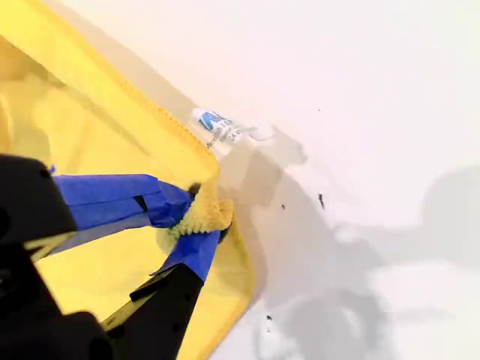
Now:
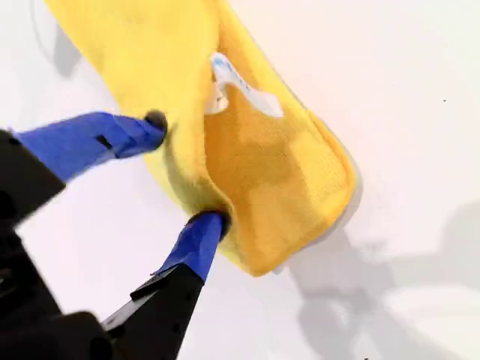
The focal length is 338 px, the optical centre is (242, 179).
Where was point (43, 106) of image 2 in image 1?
out of view
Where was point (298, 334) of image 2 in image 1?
out of view
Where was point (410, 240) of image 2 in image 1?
out of view
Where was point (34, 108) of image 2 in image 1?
out of view
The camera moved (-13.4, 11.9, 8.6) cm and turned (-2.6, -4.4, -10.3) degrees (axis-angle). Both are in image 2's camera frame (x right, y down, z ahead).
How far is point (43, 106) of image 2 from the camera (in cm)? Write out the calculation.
In image 1: out of view, so can't triangulate
Estimated depth ~ 31.8 cm
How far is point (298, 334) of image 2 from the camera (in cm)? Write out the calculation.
In image 1: out of view, so can't triangulate
Estimated depth ~ 22.9 cm
